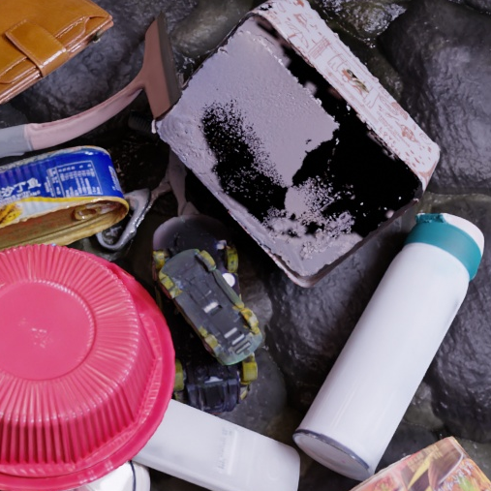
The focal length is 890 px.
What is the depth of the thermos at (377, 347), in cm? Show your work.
Opposite edges: (466, 219), (326, 468)
Actual span across the view ≈ 22.5 cm
Span in pixels = √((466 - 326)² + (468 - 219)²) = 286 px
Distance from the camera = focal length · actual span / span in pixels = 890 · 22.5 / 286 = 70.0 cm
